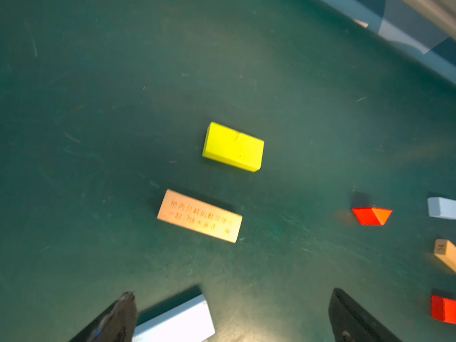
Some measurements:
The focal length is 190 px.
If the fingertips moved straight toward the engraved tan block at (183, 211) and could travel 18 cm, would they fall short of it?
Answer:
Nope.
With respect to the lime green block at (231, 147), does the light blue block at (444, 207) appear down or up in the frame?
Answer:
Down.
relative to the light blue block at (444, 207), is the engraved tan block at (183, 211) left or right in the picture?
Answer:
Left.
Measured from the camera, is the light blue block at (444, 207) farther or closer than the engraved tan block at (183, 211)?
Answer:
Farther.
With the camera as the reference point, is the lime green block at (231, 147) closer or farther than the light blue block at (444, 207)?
Answer:
Closer.
If the robot picked up the light blue block at (444, 207), which horizontal direction would it need to carry it to reach the lime green block at (231, 147)?
Answer:
Left.
